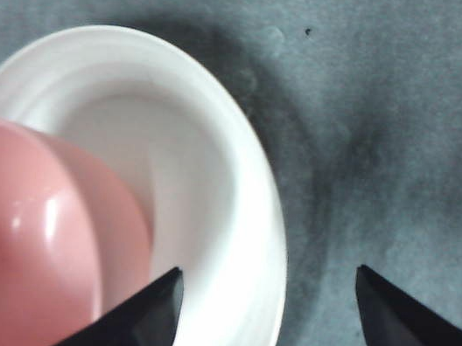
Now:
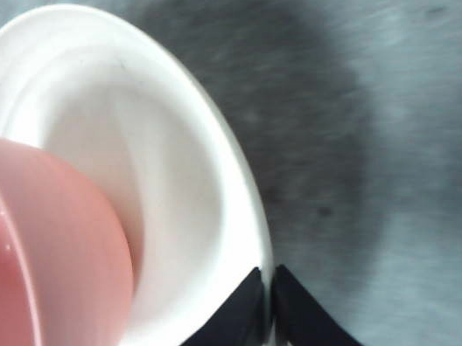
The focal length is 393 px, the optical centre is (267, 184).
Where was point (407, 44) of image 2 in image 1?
[287, 56]
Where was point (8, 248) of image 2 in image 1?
out of view
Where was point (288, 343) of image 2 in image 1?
on the gripper
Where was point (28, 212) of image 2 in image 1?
out of view
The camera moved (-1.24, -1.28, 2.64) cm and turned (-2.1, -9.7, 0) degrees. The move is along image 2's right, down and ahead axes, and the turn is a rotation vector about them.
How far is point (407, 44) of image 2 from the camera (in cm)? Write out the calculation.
Same point in image 1: (287, 56)
Lens distortion: small
Corrected for the turn = (287, 56) rotated by (2.1, 9.7, 0) degrees = (356, 37)
Disparity in x = 356 - 407 = -51 px
Pixels from centre = 356 - 267 = 89 px
Depth = (focal length * move right - pixels from centre * move ahead) / disparity = (393 * (-1.24) - 89 * 2.64) / (-51) = (-487.32 - 234.96) / (-51) = -722.28 / (-51) = 14.2 cm
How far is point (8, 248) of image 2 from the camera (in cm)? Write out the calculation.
Same point in image 1: out of view, so can't triangulate
Depth by eye ≈ 19.8 cm
